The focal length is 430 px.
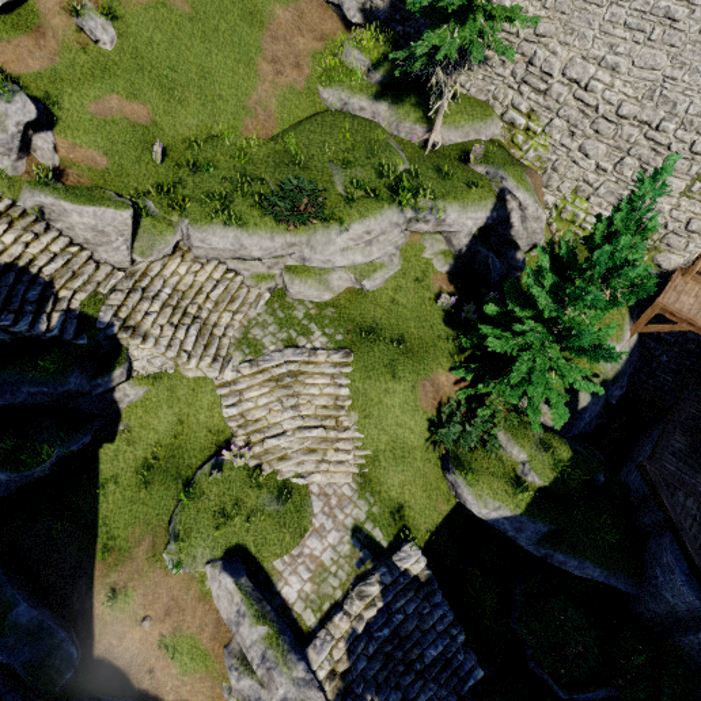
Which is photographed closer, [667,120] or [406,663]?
[406,663]

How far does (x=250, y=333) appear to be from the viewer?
14.0m

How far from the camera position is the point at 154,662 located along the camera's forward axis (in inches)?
468

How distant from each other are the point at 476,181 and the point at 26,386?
1472cm

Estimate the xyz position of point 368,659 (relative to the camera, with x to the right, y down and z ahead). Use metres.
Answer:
(0.42, 7.88, 11.68)

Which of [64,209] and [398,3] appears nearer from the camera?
[64,209]

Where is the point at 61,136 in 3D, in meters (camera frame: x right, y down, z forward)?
(-8.81, -6.53, 12.43)

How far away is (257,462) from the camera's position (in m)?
13.1

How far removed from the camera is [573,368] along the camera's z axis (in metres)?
13.5

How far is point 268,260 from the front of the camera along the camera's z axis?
14631 millimetres

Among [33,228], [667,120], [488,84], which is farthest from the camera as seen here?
[488,84]

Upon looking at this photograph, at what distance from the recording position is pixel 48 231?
1190cm

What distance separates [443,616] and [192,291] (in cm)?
1205

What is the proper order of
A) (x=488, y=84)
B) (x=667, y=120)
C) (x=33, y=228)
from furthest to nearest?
1. (x=488, y=84)
2. (x=667, y=120)
3. (x=33, y=228)

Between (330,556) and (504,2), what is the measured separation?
1898 cm

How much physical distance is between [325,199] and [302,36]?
9001 millimetres

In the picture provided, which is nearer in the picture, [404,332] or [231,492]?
[231,492]

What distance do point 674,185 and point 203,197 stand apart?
51.2 feet

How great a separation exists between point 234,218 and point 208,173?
2454mm

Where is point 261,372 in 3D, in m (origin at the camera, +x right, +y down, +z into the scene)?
(-2.79, 0.66, 13.38)

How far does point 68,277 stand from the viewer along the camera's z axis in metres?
11.8

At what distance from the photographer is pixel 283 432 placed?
13.4 m

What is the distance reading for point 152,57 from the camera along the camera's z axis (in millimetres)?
14047
